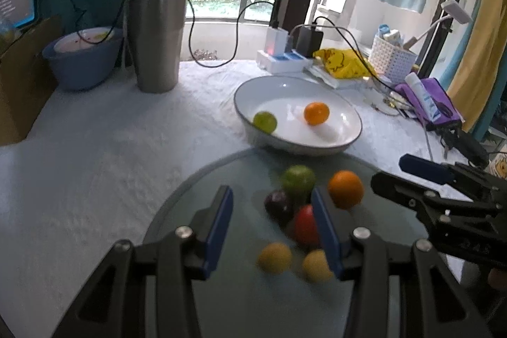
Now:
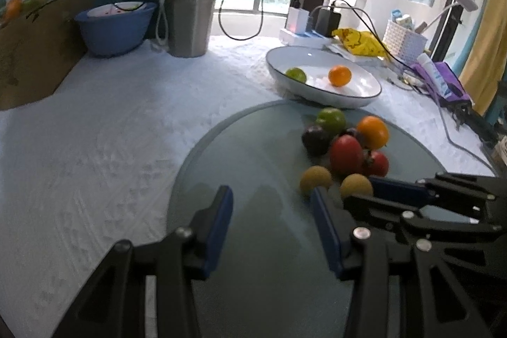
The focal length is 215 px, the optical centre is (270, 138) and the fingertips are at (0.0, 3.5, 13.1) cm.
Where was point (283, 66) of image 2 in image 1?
[251, 110]
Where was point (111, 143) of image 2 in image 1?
[80, 205]
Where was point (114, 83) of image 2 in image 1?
[81, 127]
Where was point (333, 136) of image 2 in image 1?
[297, 206]
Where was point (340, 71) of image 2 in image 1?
[317, 109]
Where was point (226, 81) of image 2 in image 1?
[191, 127]
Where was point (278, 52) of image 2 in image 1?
[249, 88]
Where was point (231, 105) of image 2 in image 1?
[195, 159]
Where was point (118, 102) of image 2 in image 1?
[84, 154]
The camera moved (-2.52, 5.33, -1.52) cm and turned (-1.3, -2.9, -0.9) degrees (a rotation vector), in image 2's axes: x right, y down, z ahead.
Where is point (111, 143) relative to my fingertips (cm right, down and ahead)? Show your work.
In image 1: (80, 205)
Lens distortion: too large to triangulate
Depth ≈ 16.1 cm
Right of the camera ≈ -14.9 cm
Down from the camera ≈ 0.5 cm
From the fingertips = (right, down, depth) - fingertips = (-14.9, 0.5, 16.1) - (0.0, 3.5, 13.1) = (-14.9, -3.0, 3.0) cm
If I closed now, would that point be between the fingertips? no
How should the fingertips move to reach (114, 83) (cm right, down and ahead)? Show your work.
In image 1: (81, 127)
Lens distortion: too large to triangulate
Depth ≈ 23.0 cm
Right of the camera ≈ -21.4 cm
Down from the camera ≈ -7.6 cm
From the fingertips = (right, down, depth) - fingertips = (-21.4, -7.6, 23.0) - (0.0, 3.5, 13.1) = (-21.4, -11.1, 9.9) cm
If I closed now, would that point be between the fingertips? no
